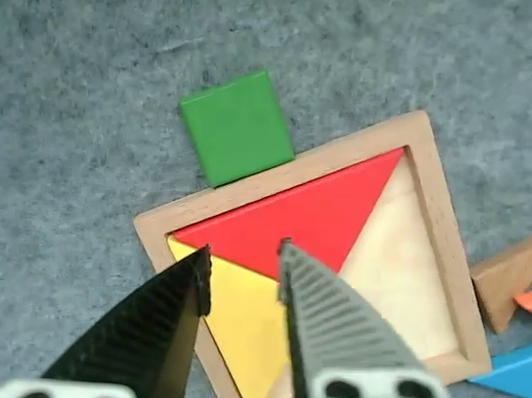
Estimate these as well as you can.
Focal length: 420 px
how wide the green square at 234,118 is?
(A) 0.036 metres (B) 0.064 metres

A

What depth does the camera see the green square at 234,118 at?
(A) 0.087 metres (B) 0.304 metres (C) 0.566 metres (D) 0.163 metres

D

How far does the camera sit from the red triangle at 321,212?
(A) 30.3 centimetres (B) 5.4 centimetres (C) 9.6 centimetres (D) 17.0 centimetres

D

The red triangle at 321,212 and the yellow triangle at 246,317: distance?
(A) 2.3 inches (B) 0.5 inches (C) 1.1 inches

A

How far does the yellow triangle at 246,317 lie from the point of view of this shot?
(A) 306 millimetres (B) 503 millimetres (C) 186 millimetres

C

